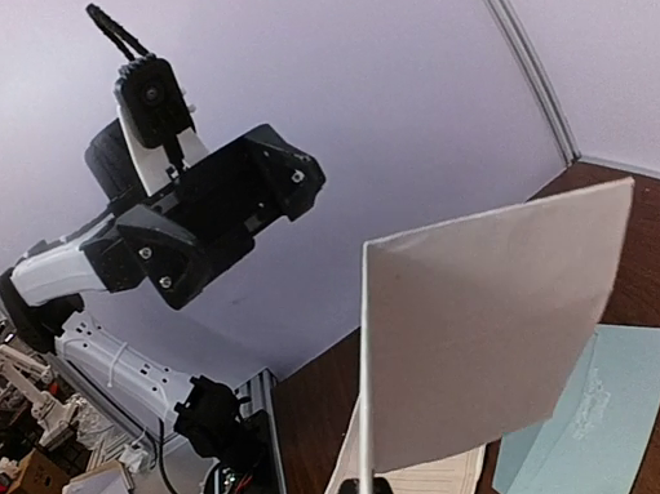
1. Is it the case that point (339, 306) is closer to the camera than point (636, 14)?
No.
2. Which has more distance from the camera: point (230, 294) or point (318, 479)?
point (230, 294)
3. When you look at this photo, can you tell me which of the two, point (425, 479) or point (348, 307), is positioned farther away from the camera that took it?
point (348, 307)
